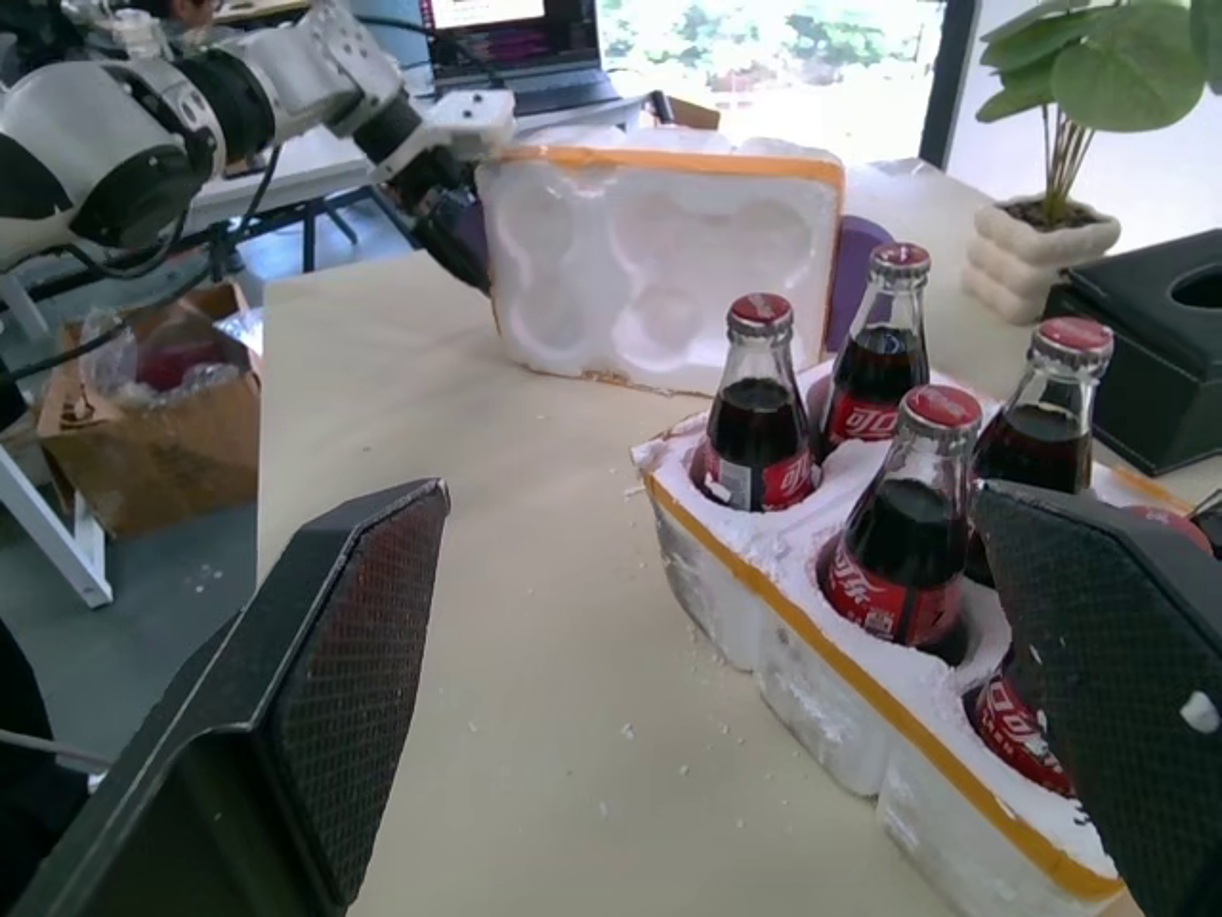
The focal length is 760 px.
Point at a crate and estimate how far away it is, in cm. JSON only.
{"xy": [650, 268], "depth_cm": 52.8}
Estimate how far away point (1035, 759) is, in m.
0.239
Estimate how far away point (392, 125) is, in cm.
48.5
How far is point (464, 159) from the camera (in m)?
0.512
